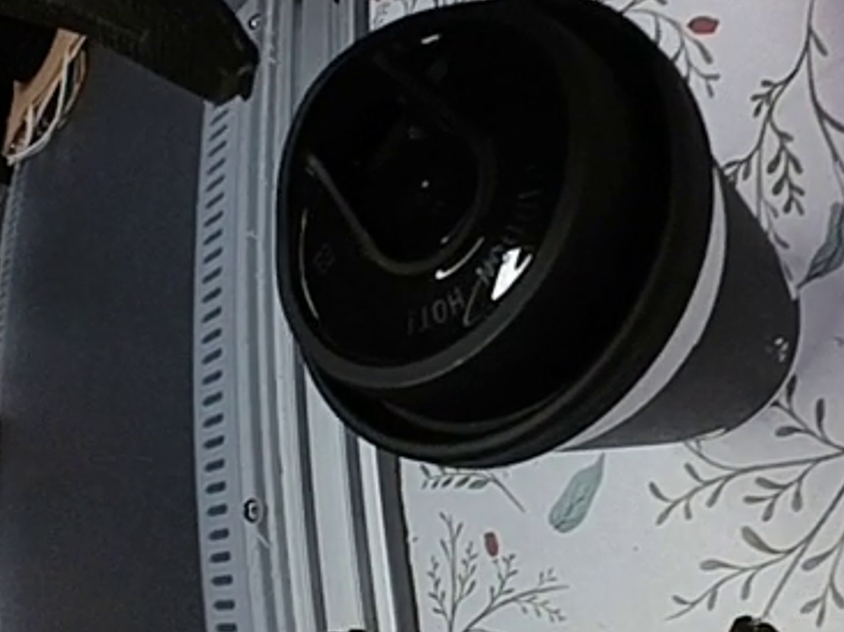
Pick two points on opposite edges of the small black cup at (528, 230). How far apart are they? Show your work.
Physical size ≈ 7.5 cm
Edges: (497, 0), (558, 445)
Size in the image = √((558 - 497)² + (445 - 0)²) = 449 px
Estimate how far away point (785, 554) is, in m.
0.199
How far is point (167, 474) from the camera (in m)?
0.371
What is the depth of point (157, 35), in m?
0.099
